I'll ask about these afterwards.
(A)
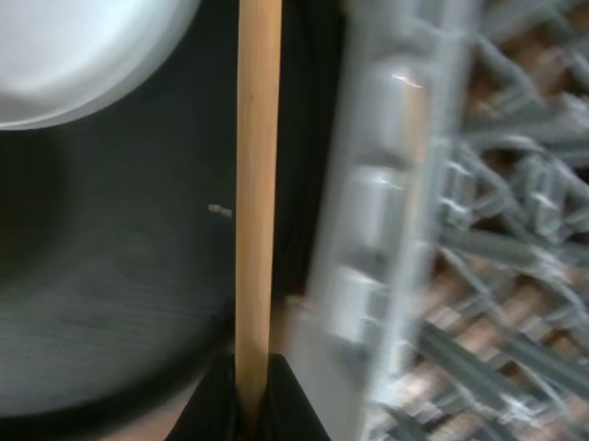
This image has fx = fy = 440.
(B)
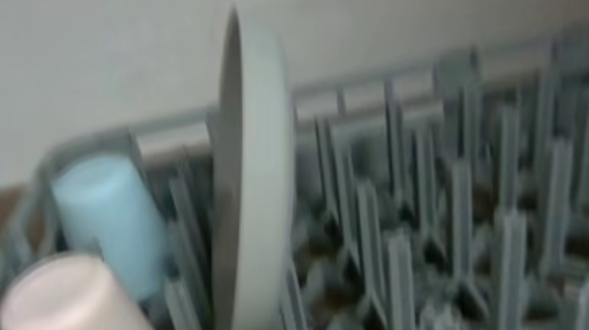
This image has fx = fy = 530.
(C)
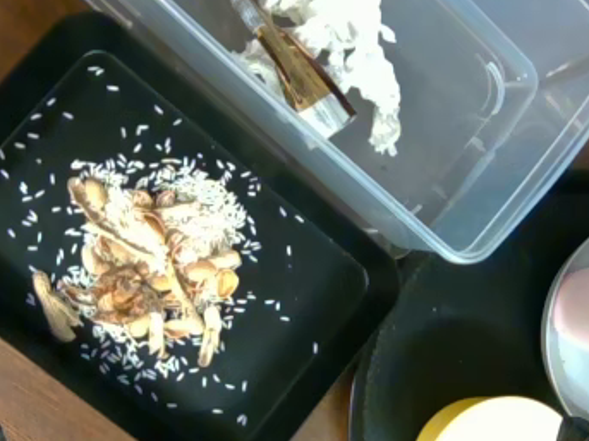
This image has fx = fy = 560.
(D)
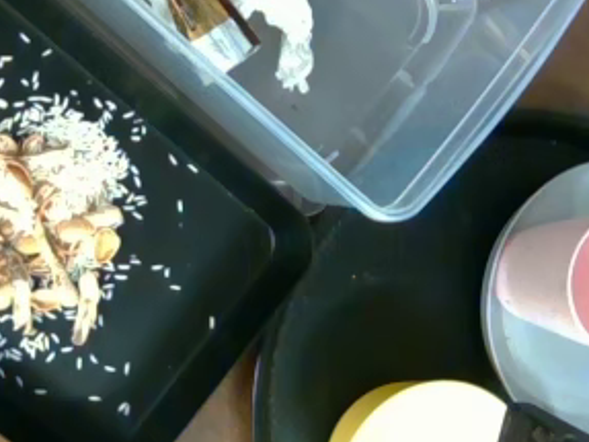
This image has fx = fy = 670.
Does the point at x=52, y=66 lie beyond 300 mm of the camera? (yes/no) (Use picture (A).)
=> no
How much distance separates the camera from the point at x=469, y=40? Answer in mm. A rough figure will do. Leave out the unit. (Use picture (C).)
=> 423
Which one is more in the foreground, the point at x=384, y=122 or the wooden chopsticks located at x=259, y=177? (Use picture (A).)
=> wooden chopsticks located at x=259, y=177
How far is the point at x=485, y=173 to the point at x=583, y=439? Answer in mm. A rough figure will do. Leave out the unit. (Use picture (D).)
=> 376
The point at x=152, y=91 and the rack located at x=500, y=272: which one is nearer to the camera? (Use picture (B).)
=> rack located at x=500, y=272
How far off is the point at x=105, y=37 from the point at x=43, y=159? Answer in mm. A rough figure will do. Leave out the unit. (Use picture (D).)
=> 74
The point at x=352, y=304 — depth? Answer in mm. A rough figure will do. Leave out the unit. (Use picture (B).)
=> 337
